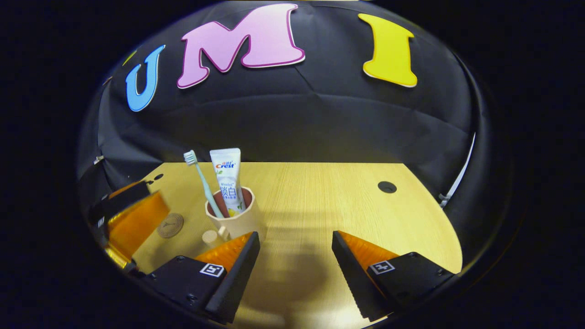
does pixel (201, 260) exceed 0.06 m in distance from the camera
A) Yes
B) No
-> A
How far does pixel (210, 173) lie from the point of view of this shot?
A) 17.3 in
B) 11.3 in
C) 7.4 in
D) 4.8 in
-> A
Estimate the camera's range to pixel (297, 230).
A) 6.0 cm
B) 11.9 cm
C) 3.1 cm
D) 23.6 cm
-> D
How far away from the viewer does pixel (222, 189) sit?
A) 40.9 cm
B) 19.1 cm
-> B
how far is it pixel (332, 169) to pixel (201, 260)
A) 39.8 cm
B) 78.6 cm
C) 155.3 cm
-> A
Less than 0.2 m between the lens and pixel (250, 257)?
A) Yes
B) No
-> A
